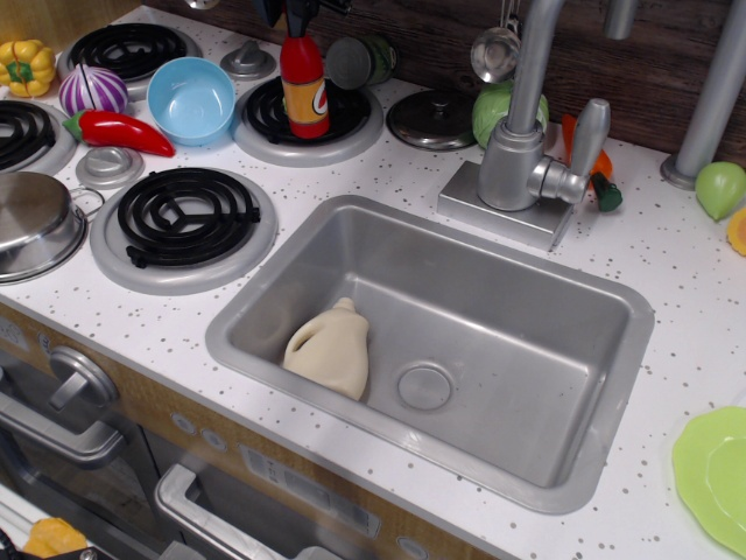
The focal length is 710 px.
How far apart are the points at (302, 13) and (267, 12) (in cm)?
4.0
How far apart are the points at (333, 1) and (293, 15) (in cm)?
3.6
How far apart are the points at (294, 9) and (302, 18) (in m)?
0.008
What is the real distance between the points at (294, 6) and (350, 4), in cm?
3.8
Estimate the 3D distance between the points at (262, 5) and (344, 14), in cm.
6.4
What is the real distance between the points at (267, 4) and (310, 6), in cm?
3.9
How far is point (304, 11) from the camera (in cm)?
47.9
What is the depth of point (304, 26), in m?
0.499
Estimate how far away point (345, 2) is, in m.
0.470
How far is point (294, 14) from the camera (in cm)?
48.8
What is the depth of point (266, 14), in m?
0.509
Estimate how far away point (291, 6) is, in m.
0.480
